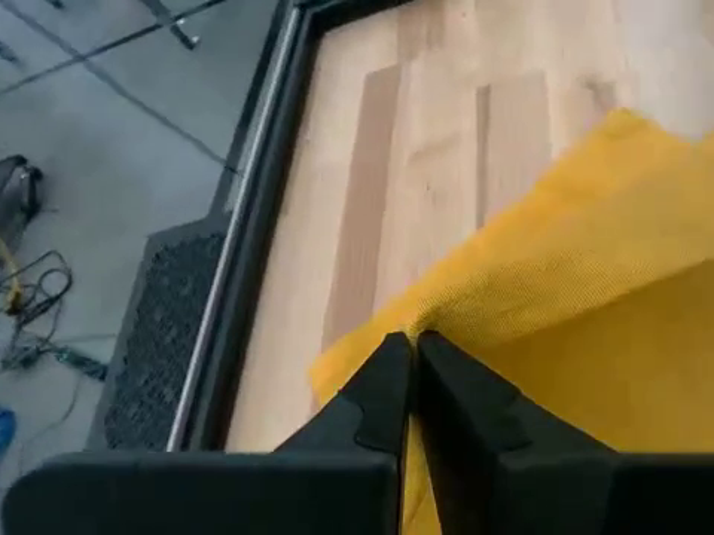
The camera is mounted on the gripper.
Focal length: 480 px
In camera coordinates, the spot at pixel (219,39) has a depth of 2.420 meters.
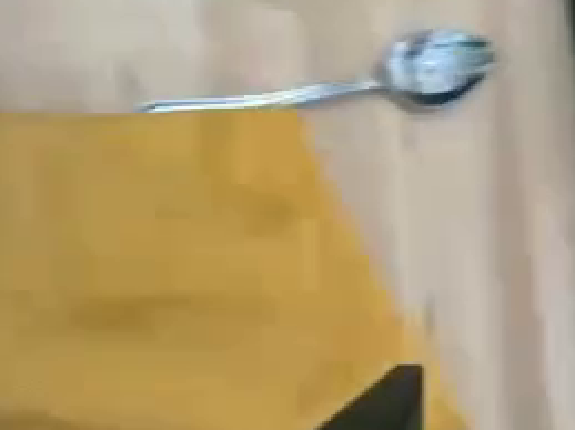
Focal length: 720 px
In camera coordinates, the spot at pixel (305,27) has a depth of 0.347 meters.
